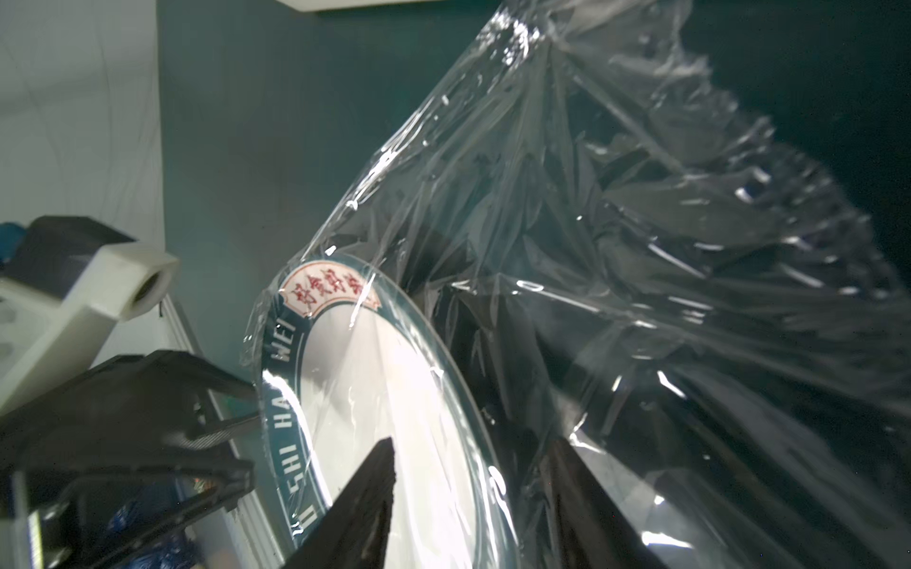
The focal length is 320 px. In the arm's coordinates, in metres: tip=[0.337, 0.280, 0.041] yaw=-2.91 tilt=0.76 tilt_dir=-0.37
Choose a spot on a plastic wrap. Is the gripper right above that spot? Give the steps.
Plastic wrap: at (703, 378)
Going straight down, the gripper lands at: (518, 427)
Error right in the picture ≈ 0.053 m
Error up in the picture ≈ 0.028 m
Picture right, in the arm's axes = (cos(yaw), sin(yaw)) = (cos(-2.91), sin(-2.91)) = (-0.973, -0.230)
Picture up, in the arm's axes = (-sin(yaw), cos(yaw)) = (0.230, -0.973)
Move = error right × picture right + error up × picture up = 0.053 × (-0.973, -0.230) + 0.028 × (0.230, -0.973) = (-0.045, -0.039) m
Goal = tip + move = (0.337, 0.280) + (-0.045, -0.039) = (0.292, 0.241) m
Length of the move = √((-0.045)² + (-0.039)²) = 0.060 m
Lined up (within 0.02 m)? 0.060 ≥ 0.02, so no
